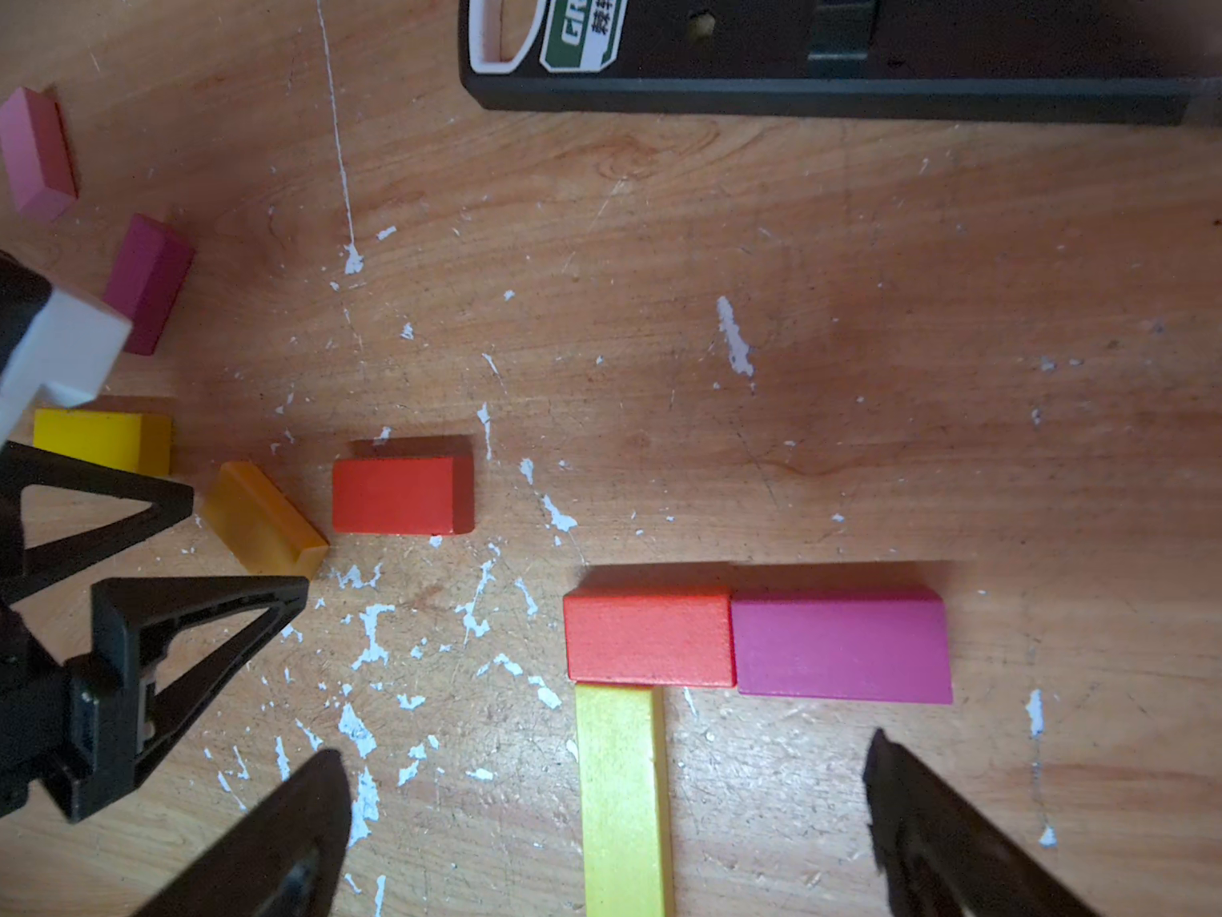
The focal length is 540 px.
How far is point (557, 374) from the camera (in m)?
0.21
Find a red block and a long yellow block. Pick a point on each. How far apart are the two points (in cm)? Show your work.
Red block: at (637, 635), depth ≈ 18.5 cm
Long yellow block: at (627, 838), depth ≈ 18.6 cm
Difference across the image ≈ 6.6 cm
Depth difference = 18.6 − 18.5 = 0.1 cm
Straight-line distance = √(difference across the image² + depth difference²) = √(6.6² + 0.1²) = 6.6 cm
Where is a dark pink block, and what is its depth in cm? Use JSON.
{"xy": [846, 645], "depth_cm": 16.3}
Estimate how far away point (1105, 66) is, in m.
0.14
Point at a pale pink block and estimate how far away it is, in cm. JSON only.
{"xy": [34, 148], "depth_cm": 30.0}
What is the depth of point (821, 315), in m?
0.18
